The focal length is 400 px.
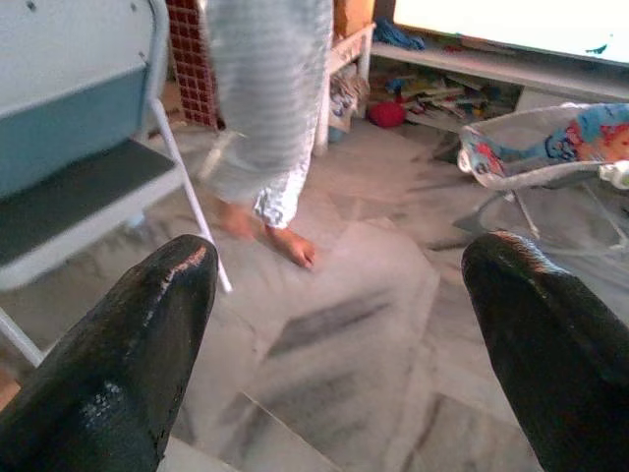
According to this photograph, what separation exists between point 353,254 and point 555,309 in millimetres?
1106

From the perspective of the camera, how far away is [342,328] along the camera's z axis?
0.98 metres

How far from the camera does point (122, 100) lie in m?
0.72

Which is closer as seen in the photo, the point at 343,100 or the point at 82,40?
the point at 82,40

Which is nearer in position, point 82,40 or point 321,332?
point 82,40

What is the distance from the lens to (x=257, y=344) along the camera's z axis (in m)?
0.94

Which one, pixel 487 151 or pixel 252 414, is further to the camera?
pixel 487 151

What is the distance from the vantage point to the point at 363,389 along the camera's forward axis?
0.87 m

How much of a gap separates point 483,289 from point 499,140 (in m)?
1.41

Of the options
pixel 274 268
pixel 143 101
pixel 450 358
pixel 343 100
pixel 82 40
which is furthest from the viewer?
pixel 343 100

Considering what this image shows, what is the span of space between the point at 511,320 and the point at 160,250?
75mm

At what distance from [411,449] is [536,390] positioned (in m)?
0.84

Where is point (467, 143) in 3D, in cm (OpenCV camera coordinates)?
(49.4, -28.8, 129.0)

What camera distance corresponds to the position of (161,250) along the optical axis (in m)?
0.09

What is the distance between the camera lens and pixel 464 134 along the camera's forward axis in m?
1.34

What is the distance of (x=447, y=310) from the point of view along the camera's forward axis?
1030 mm

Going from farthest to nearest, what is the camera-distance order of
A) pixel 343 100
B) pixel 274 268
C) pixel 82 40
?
pixel 343 100, pixel 274 268, pixel 82 40

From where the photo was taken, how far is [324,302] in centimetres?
103.5

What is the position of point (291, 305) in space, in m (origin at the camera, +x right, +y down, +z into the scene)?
(-0.062, 0.189, 1.023)

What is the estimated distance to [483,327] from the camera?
94mm

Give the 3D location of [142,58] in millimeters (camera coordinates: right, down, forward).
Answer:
(-292, -294, 671)

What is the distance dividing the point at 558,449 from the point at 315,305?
970mm

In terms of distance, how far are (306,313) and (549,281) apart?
957mm
